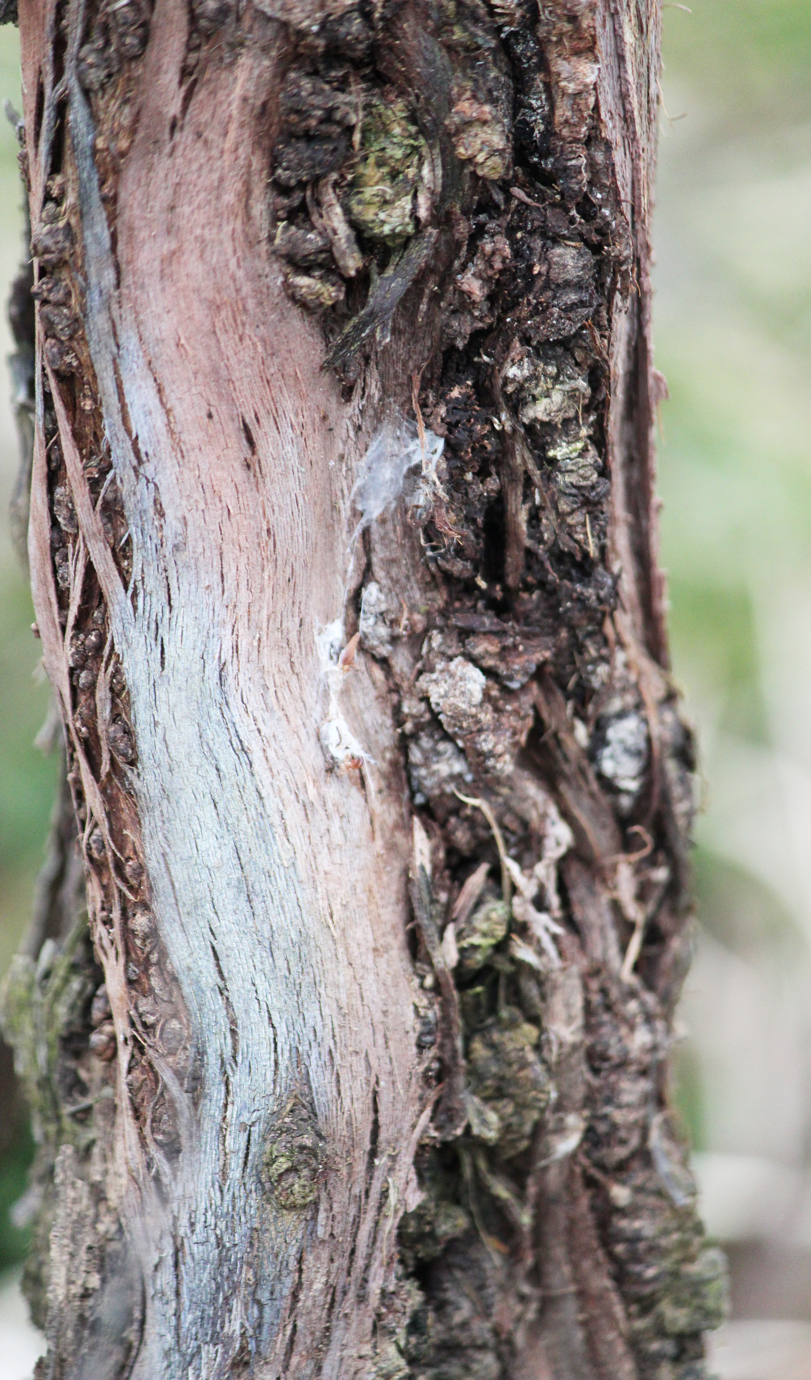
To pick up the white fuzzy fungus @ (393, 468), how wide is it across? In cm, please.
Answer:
0.8 centimeters
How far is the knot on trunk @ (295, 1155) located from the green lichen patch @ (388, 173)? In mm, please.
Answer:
103 millimeters
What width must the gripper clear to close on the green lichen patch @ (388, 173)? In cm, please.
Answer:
0.7 centimeters
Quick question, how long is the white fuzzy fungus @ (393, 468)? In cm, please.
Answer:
1.5 centimeters
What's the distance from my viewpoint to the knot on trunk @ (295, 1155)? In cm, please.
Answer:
11.6 centimeters
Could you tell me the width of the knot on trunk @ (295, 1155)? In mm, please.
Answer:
6 millimeters
